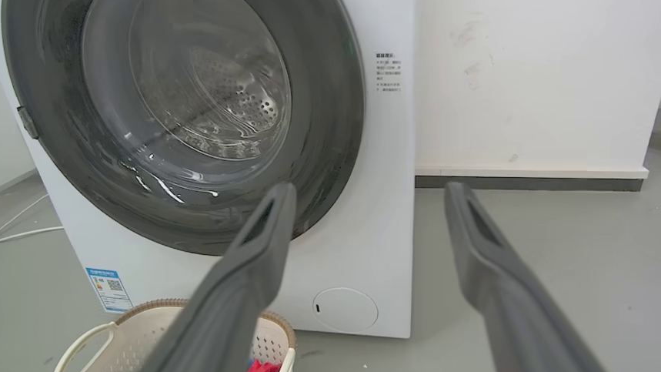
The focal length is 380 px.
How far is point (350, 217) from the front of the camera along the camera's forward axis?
1.851ft

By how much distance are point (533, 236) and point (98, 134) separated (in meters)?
0.948

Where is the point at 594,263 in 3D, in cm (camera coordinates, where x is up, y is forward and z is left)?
(-17.7, 81.9, -60.4)

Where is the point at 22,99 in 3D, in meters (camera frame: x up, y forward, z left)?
(0.119, 0.541, 0.423)

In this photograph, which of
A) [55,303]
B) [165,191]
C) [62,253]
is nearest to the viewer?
[165,191]

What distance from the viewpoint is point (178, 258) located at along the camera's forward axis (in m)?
0.677

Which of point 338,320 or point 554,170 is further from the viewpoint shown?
point 554,170

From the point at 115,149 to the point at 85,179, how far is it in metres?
0.064

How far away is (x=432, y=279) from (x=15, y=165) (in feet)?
4.597

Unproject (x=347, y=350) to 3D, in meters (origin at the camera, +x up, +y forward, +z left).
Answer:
(-0.301, 0.706, -0.031)

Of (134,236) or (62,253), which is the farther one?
(62,253)

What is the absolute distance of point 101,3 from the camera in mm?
501

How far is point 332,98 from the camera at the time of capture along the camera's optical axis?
1.442 feet

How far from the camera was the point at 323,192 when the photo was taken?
0.500 meters

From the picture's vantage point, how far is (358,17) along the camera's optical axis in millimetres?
426

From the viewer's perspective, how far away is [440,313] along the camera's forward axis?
0.751m

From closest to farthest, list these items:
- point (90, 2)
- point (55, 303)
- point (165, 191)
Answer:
point (90, 2)
point (165, 191)
point (55, 303)

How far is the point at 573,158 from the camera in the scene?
1.039 m

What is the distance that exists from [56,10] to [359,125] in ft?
1.333

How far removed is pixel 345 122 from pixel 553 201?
2.891 ft

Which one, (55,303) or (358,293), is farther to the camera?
(55,303)

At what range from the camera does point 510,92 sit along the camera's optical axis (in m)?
0.994
